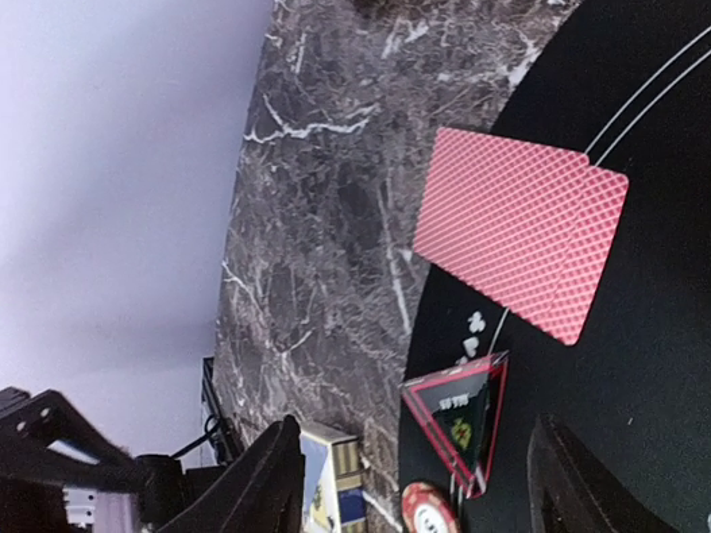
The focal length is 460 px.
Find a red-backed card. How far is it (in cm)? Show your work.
Pixel: (518, 216)
Endpoints: (491, 297), (537, 144)
Size in the image = √((537 − 491)² + (297 − 144)²) = 160 px
Physical size ≈ 6.5 cm
Distance from the camera = focal length × physical size ÷ size in the image = 460 × 6.5 ÷ 160 = 18.7 cm
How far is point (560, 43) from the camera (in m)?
0.168
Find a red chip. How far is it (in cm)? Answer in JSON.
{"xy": [425, 512], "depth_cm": 19.9}
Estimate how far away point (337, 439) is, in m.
0.264
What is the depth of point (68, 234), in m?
0.456
